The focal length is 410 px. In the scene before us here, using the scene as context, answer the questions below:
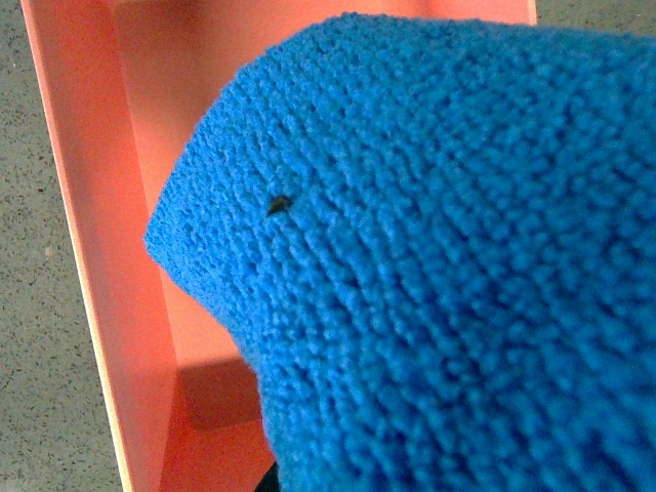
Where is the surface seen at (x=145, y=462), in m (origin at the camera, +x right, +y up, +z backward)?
(-0.096, -0.111, -0.213)

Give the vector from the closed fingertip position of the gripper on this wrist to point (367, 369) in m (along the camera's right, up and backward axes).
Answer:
(-0.003, 0.007, 0.046)

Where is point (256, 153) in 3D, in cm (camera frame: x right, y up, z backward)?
(-1.3, 1.8, -7.6)

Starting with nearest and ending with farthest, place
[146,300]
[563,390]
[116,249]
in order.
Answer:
[563,390]
[116,249]
[146,300]

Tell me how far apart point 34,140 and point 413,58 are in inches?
11.67

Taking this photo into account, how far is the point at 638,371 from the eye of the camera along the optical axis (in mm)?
41

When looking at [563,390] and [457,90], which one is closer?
[563,390]

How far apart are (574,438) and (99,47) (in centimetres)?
29.9

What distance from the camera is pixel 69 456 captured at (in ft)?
0.939

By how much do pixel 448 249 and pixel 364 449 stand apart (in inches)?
1.08

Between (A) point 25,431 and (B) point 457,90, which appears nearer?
(B) point 457,90

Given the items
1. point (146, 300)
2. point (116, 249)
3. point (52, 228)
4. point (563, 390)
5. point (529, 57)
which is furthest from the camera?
point (52, 228)

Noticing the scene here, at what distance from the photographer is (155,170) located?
0.285 m

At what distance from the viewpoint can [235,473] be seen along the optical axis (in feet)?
0.809

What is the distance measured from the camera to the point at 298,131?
0.238 ft

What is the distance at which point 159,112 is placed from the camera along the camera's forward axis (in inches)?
11.19

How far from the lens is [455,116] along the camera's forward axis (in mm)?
62

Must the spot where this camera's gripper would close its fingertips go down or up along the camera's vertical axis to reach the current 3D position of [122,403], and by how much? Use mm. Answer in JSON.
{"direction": "down", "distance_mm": 52}

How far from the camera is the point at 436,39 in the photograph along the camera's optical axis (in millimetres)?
77

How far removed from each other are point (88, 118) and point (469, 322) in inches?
9.10

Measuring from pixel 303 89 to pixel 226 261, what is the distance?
3.5 centimetres

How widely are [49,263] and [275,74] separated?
0.885ft

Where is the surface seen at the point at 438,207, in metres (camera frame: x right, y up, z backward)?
(0.015, 0.006, -0.057)

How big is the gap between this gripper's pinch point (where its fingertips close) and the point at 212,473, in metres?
0.202

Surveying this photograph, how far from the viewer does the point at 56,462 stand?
28.5cm

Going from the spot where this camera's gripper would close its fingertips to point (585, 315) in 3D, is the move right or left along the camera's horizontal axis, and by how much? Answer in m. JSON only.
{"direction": "right", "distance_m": 0.021}
